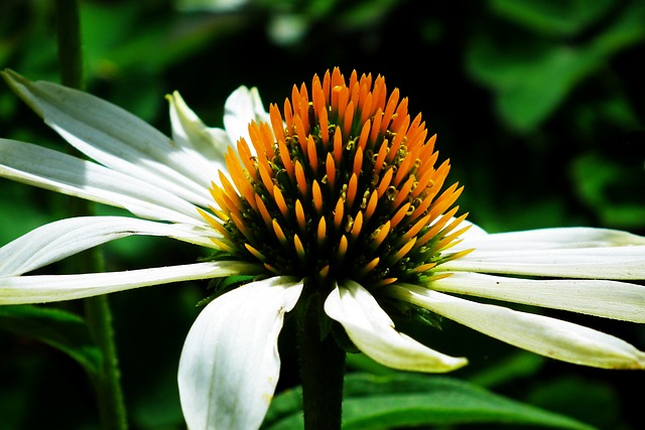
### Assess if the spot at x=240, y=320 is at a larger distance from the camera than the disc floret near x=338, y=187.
No.

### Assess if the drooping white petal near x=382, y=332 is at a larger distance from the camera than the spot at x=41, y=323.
No.

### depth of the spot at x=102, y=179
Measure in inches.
~6.8 in.

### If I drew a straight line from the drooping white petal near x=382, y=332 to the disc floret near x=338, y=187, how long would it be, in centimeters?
~3.6 cm.

